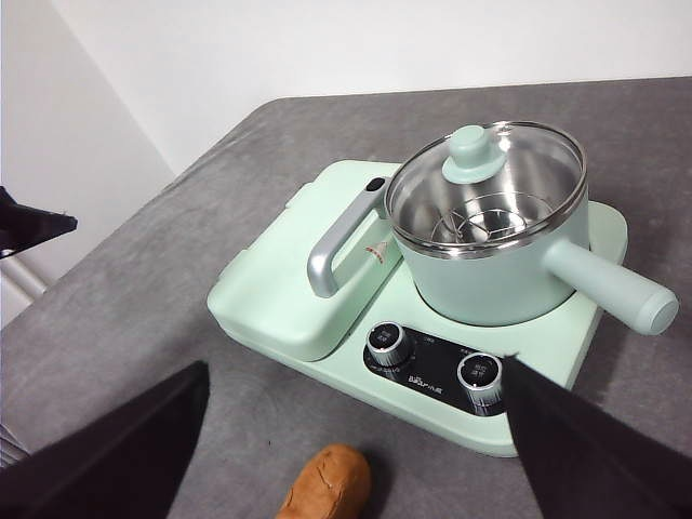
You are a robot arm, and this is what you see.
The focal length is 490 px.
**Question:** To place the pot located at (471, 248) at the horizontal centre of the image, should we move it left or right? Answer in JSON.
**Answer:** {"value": "left"}

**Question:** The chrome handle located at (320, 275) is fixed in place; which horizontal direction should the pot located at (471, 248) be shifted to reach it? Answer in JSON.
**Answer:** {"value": "left"}

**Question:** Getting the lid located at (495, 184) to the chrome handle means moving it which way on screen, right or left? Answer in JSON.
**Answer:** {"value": "left"}

